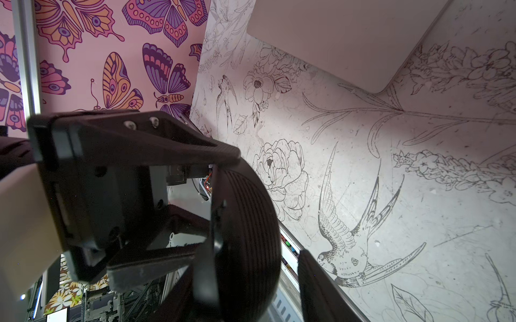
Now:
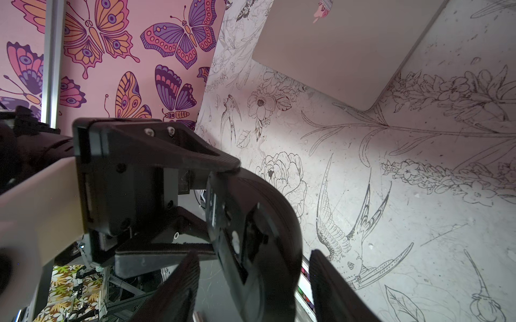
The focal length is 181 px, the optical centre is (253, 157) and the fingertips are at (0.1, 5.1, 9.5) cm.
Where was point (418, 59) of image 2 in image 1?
[445, 27]
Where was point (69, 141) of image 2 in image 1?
[23, 144]
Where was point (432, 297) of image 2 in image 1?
[443, 300]
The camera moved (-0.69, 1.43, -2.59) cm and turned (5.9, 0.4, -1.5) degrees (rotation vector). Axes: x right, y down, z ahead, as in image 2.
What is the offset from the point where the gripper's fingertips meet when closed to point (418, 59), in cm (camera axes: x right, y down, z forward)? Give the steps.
Same point in image 1: (445, 27)
Lens distortion: small, but non-square pixels can throw off triangulation
Depth ≈ 20.5 cm
Right of the camera ≈ 18.7 cm
Down from the camera ≈ -10.4 cm
Offset = (right, down, depth) − fingertips = (18.7, -10.4, 20.5) − (0.1, 5.1, 9.5) = (18.6, -15.5, 11.0) cm
Is that point where the fingertips would close? no
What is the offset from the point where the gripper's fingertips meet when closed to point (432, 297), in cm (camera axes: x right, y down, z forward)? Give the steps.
Same point in image 1: (443, 300)
Lens distortion: small
Corrected for the turn = (443, 300) rotated by (-5.9, -0.4, 1.5) degrees = (454, 337)
Disparity in y = 337 − 297 = 40 px
Pixels from centre = 337 − 157 = 180 px
Depth = (focal length × move down − pixels from centre × move ahead) ÷ disparity = (181 × 1.43 − 180 × (-2.59)) ÷ 40 = (258.83 − (-466.2)) ÷ 40 = 725.03 ÷ 40 = 18.1 cm
Right of the camera ≈ 17.8 cm
Down from the camera ≈ 13.0 cm
Offset = (right, down, depth) − fingertips = (17.8, 13.0, 18.1) − (0.1, 5.1, 9.5) = (17.7, 7.9, 8.6) cm
Is that point where the fingertips would close? no
